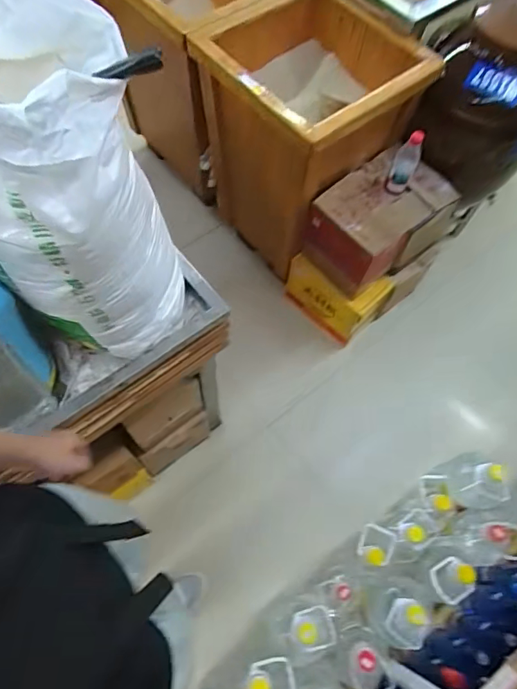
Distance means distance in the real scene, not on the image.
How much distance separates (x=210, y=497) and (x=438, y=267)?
1.424 metres

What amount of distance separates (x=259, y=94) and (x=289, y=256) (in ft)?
1.985

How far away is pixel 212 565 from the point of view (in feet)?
4.557

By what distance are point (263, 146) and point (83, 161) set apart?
0.884 m

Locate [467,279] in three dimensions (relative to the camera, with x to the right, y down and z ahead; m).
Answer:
(0.950, -0.293, 2.118)

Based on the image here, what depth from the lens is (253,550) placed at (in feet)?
4.697

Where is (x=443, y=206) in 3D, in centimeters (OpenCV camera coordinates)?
(57.8, -43.2, 146.1)

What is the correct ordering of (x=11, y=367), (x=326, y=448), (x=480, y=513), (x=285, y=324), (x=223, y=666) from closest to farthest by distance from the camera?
(x=11, y=367), (x=223, y=666), (x=480, y=513), (x=326, y=448), (x=285, y=324)

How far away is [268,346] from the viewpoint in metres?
1.803

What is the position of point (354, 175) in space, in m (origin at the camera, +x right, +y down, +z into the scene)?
(0.303, -0.534, 1.470)

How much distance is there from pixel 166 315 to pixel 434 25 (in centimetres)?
135.6

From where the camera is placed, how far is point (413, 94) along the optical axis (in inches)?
51.02

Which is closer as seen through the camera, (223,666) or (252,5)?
(223,666)

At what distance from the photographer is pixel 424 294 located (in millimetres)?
2108

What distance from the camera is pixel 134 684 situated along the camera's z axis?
0.462 metres

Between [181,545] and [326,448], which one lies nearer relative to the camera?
[181,545]

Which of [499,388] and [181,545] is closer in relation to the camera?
[181,545]

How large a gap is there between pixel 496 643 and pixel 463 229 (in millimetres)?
1602

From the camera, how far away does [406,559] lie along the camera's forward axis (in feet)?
4.332

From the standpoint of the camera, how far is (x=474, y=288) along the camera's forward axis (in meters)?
2.112

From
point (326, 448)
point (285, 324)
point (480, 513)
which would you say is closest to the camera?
point (480, 513)

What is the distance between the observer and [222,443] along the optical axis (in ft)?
5.348

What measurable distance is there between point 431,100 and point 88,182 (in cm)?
123.4
